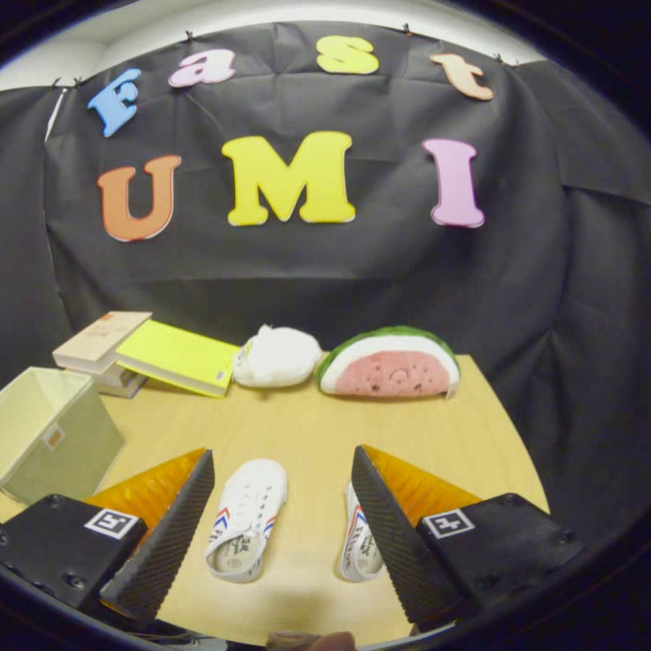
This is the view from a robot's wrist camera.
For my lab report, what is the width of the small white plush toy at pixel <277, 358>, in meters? About 0.169 meters.
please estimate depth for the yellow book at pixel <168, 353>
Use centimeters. The depth is 60.6 centimeters.
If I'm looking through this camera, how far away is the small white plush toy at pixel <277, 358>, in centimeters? Roughly 57.6 centimeters from the viewpoint.
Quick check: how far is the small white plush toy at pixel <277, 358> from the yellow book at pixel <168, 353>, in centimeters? 24.4 centimeters or so.
